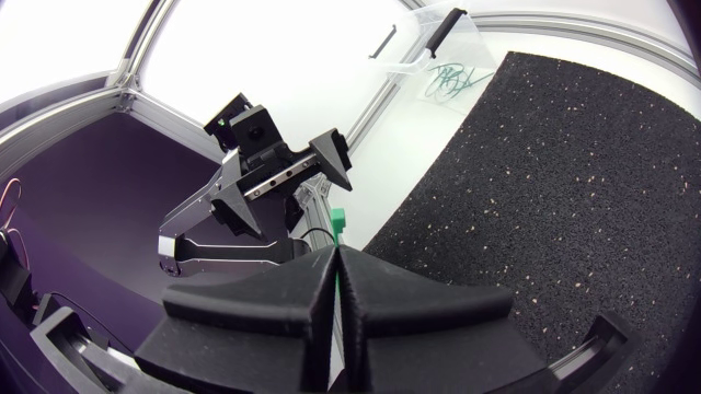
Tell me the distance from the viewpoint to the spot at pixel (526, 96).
Around 319 millimeters
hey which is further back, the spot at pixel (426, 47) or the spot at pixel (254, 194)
The spot at pixel (426, 47)
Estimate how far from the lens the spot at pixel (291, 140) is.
Around 770 millimeters
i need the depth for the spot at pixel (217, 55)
Around 588 millimeters
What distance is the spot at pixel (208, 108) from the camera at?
Around 654 millimeters
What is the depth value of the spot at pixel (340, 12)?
Around 615 millimeters
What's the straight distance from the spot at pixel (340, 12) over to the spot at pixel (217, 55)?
Around 382 millimeters
